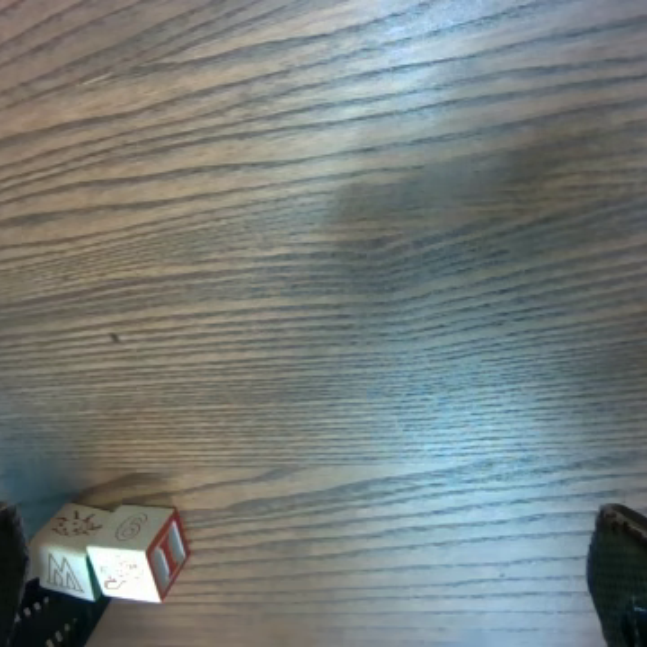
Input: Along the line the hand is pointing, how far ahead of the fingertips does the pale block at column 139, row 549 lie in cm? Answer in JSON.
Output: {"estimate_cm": 11.5}
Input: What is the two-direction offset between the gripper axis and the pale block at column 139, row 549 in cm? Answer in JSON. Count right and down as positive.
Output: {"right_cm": -7.2, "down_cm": 12.2}
